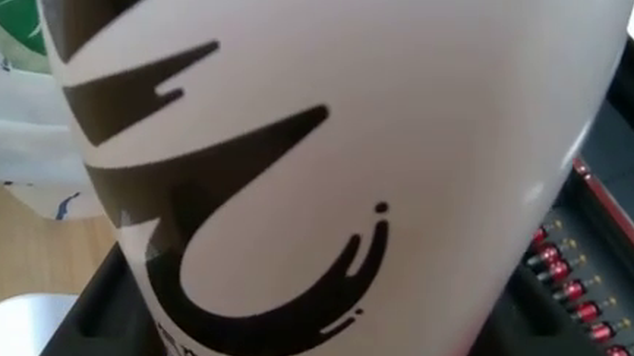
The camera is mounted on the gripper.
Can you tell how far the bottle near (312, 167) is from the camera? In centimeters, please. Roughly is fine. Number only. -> 5
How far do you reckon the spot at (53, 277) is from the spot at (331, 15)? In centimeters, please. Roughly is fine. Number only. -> 21
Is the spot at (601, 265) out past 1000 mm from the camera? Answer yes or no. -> Yes.
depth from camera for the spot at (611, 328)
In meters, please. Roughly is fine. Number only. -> 1.93
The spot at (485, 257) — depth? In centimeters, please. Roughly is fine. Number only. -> 7
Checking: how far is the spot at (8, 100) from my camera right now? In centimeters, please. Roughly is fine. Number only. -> 15
